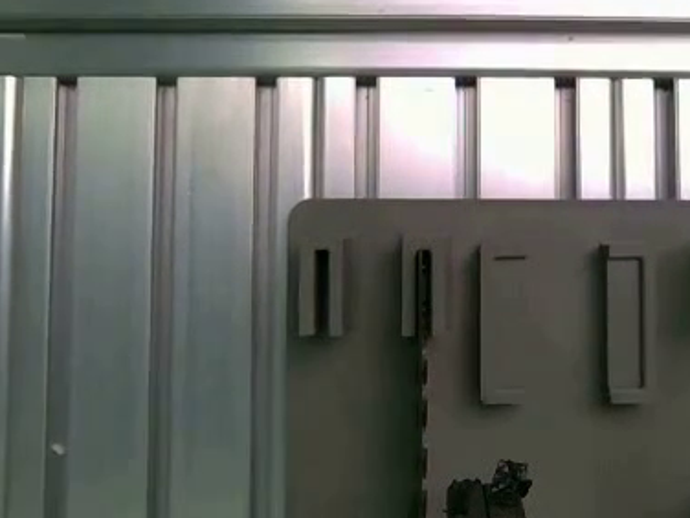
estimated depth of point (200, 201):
0.292 m
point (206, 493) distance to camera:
0.294 m
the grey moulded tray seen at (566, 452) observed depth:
0.273 m
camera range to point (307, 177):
0.287 m
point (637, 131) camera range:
0.273 m
